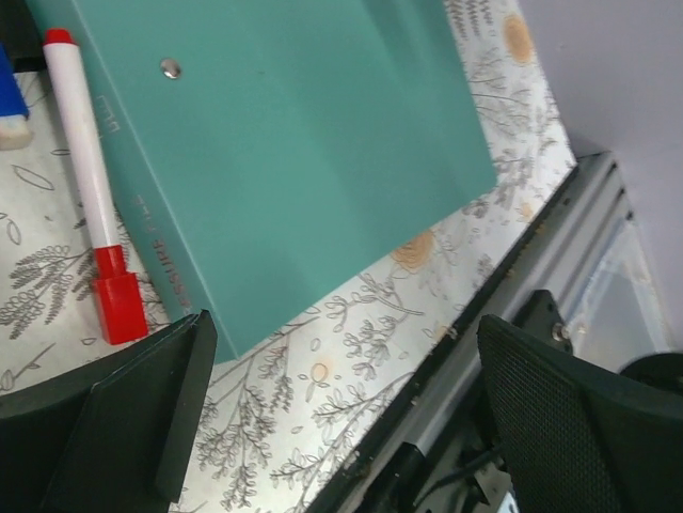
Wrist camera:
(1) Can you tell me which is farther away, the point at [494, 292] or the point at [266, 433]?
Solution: In this photo, of the point at [494, 292] and the point at [266, 433], the more distant one is the point at [494, 292].
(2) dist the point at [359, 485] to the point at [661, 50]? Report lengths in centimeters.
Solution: The Euclidean distance from the point at [359, 485] to the point at [661, 50] measures 43.7 cm.
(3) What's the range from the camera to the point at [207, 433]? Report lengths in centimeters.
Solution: The distance between the lens and the point at [207, 433] is 18.7 cm.
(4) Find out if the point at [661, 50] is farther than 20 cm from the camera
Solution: Yes.
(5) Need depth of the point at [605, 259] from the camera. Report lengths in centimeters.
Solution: In this image, the depth of the point at [605, 259] is roughly 43.0 cm.
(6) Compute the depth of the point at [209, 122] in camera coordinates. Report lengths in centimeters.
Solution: The depth at the point at [209, 122] is 18.3 cm.
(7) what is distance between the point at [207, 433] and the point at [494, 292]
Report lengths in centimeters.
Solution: The direct distance between the point at [207, 433] and the point at [494, 292] works out to 21.9 cm.
